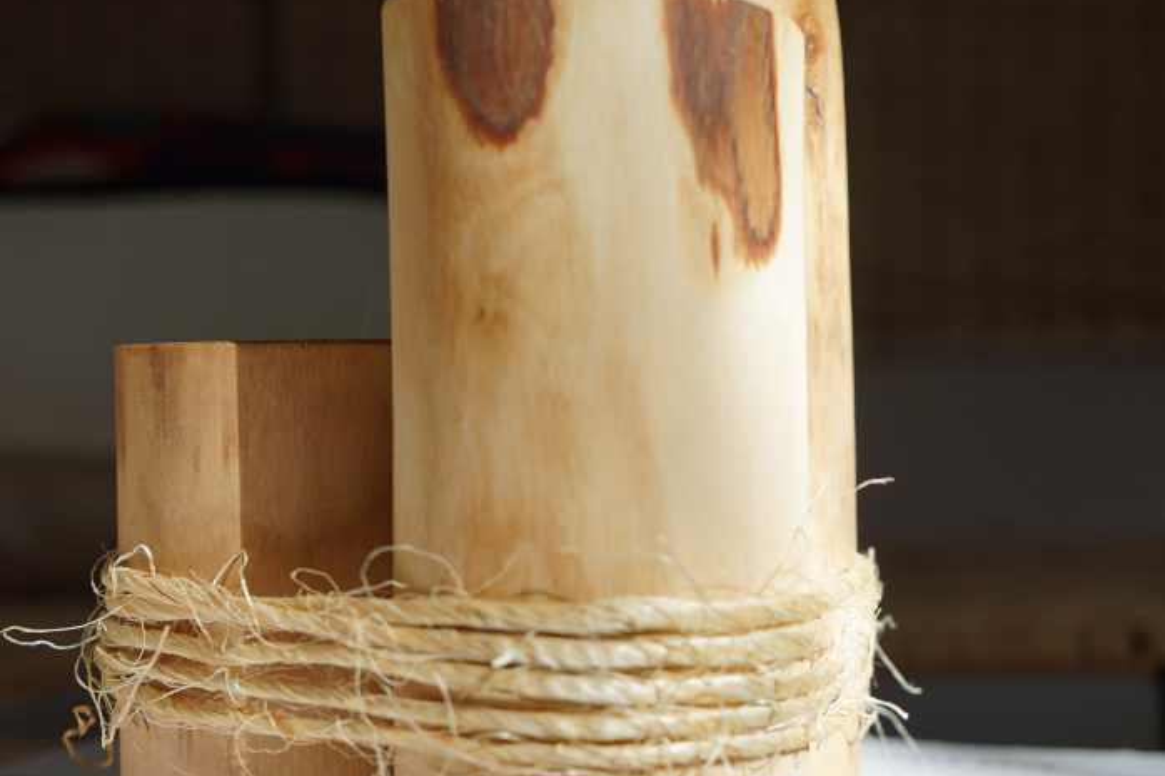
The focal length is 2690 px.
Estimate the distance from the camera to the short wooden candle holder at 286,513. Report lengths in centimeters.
The short wooden candle holder at 286,513 sits about 47.1 centimetres away.
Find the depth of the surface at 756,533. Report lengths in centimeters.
Close to 44.3 centimetres.
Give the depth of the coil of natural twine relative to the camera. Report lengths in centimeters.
It's roughly 42.7 centimetres from the lens.
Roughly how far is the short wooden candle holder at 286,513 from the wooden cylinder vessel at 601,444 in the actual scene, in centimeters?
I'd say 7.4 centimetres.
